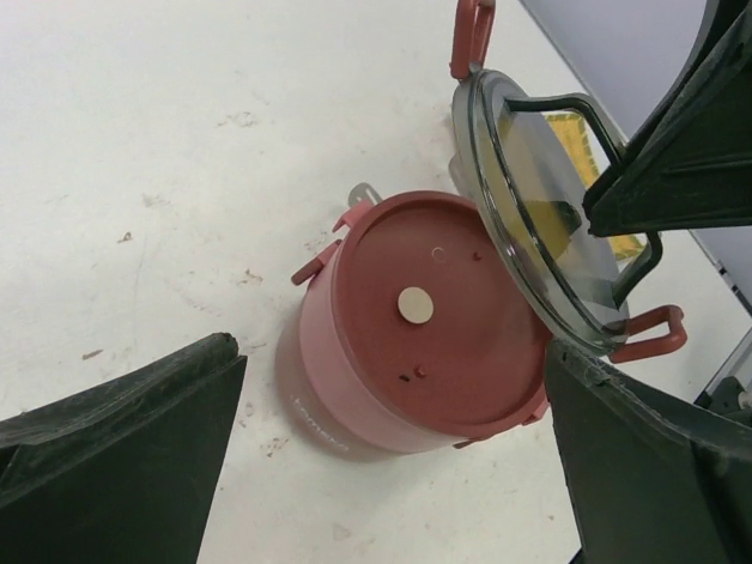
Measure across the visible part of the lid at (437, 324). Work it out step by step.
Real span ≈ 14.0 cm
Edges: (370, 210), (499, 431)
Apparent span = √((499 - 370)² + (431 - 210)²) = 256 px
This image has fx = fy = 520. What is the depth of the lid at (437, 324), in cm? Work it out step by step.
Depth = focal length · real span / apparent span = 520 · 14.0 / 256 = 28.4 cm
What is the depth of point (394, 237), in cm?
29.8
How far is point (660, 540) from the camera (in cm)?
7.9
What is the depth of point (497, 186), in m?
0.196
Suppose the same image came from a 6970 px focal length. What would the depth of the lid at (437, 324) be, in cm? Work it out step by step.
Depth = focal length · real span / apparent span = 6970 · 14.0 / 256 = 381.2 cm
